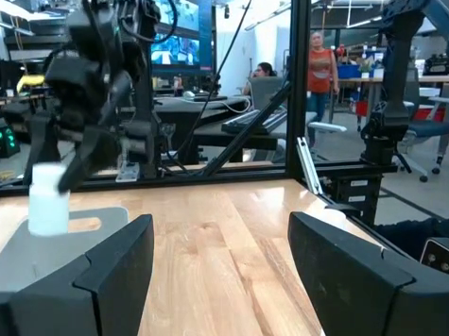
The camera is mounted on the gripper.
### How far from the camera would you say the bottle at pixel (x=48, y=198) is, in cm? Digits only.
30.4

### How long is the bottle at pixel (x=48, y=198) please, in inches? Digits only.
2.9

